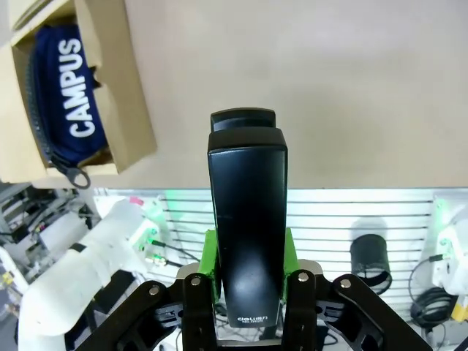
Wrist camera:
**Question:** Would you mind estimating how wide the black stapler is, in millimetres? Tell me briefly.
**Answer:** My estimate is 27 mm.

